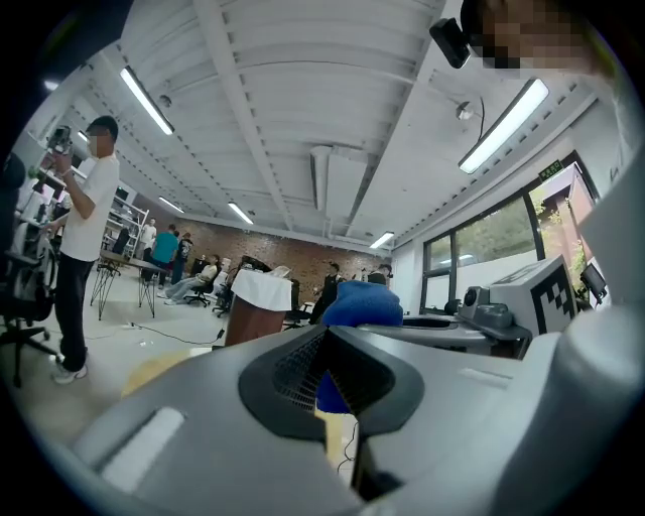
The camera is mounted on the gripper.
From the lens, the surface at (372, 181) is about 218 cm away.
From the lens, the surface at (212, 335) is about 183 cm away.
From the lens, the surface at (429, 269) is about 322 cm away.
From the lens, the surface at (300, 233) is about 481 cm away.
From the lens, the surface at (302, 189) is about 301 cm away.
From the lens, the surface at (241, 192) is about 349 cm away.
